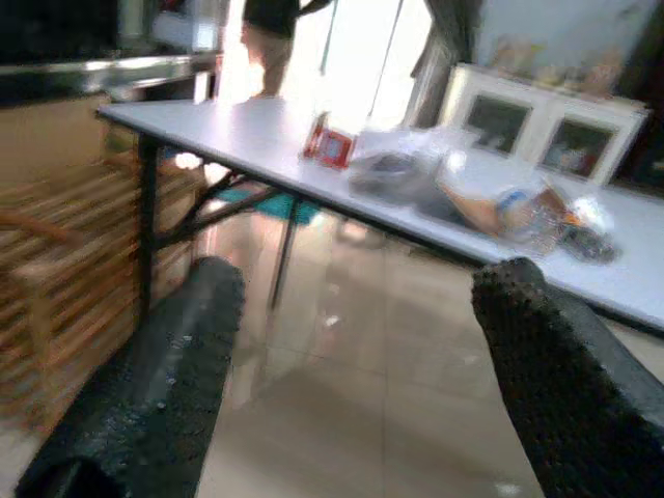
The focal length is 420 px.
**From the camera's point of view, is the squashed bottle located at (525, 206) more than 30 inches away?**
No.

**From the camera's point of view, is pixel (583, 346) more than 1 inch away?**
Yes.

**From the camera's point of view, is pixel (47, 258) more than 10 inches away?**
Yes.

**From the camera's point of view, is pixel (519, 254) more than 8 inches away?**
Yes.

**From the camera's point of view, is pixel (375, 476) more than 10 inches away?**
Yes.

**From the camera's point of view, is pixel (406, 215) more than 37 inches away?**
No.

